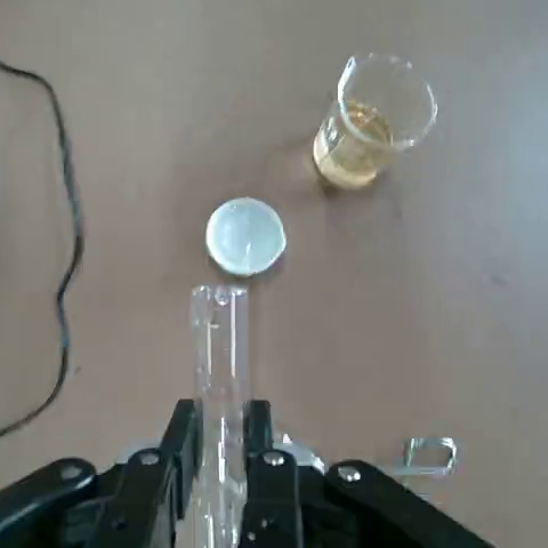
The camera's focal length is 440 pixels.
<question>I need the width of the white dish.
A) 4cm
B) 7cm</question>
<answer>B) 7cm</answer>
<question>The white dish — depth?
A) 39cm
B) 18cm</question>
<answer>A) 39cm</answer>
